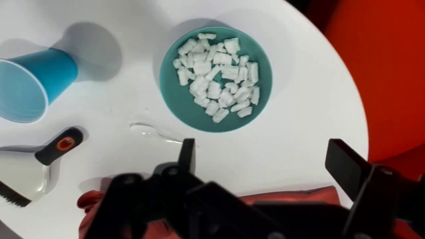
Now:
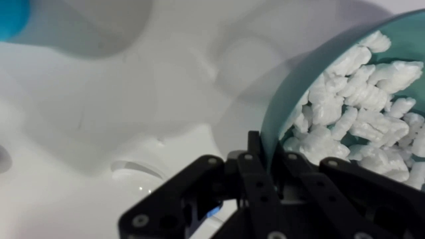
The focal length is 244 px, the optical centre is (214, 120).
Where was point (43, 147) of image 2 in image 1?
[98, 124]
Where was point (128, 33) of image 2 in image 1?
[115, 65]
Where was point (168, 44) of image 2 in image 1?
[133, 65]
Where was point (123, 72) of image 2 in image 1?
[119, 82]
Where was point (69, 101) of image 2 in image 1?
[102, 100]
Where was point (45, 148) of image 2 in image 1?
[99, 125]
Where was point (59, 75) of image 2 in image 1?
[94, 90]
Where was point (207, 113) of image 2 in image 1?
[161, 90]
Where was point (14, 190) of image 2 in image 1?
[92, 148]
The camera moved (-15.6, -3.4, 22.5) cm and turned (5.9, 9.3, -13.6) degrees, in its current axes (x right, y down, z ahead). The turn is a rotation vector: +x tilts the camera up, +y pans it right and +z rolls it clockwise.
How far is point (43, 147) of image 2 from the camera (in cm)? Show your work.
Same point in image 1: (98, 124)
Lens distortion: small
Corrected for the turn = (98, 124) rotated by (-5.9, -9.3, 13.6) degrees = (45, 115)
Parallax in y = 115 - 147 = -32 px
Pixels from centre = 115 - 120 = -5 px
Depth = (focal length * move down - pixels from centre * move ahead) / parallax = (244 * (-3.4) - (-5) * 22.5) / (-32) = (-829.6 - (-112.5)) / (-32) = -717.1 / (-32) = 22.4 cm
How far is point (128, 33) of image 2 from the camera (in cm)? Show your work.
Same point in image 1: (115, 65)
Lens distortion: small
Corrected for the turn = (115, 65) rotated by (-5.9, -9.3, 13.6) degrees = (83, 60)
Parallax in x = 83 - 128 = -45 px
Pixels from centre = 83 - 214 = -131 px
Depth = (focal length * move right - pixels from centre * move ahead) / parallax = (244 * (-15.6) - (-131) * 22.5) / (-45) = (-3806.4 - (-2947.5)) / (-45) = -858.9 / (-45) = 19.1 cm
